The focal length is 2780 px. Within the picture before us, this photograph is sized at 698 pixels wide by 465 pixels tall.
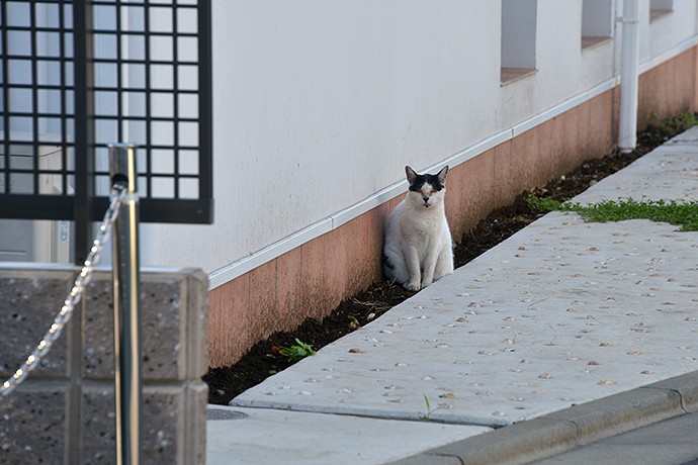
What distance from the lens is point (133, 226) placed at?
8.98 m

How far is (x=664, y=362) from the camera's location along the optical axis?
14906mm

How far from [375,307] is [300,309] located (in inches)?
57.8

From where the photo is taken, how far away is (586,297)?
713 inches

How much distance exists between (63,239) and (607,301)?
229 inches

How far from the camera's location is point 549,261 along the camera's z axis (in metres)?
20.5

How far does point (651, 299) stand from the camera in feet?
59.0

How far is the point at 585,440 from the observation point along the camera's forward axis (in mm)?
12727

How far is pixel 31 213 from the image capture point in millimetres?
9922

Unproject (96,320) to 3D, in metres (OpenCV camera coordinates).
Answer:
(-0.88, 0.31, 9.66)

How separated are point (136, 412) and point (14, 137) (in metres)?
3.61

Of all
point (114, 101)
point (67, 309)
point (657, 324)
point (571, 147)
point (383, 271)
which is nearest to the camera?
point (67, 309)

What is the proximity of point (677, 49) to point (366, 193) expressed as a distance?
20770 millimetres

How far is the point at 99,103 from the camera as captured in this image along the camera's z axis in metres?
12.8

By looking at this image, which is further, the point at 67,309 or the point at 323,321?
the point at 323,321

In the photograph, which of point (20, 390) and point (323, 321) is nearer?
point (20, 390)

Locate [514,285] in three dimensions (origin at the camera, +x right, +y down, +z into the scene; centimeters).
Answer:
(113, 36, 1895)

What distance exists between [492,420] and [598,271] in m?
7.24

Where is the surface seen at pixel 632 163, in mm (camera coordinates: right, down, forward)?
(3088, -754, 30297)

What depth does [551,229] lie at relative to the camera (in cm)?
2297

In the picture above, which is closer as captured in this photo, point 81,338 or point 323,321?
point 81,338

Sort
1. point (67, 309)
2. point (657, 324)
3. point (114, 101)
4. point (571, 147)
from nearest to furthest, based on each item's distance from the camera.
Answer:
point (67, 309), point (114, 101), point (657, 324), point (571, 147)

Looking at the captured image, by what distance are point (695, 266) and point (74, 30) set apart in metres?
11.0
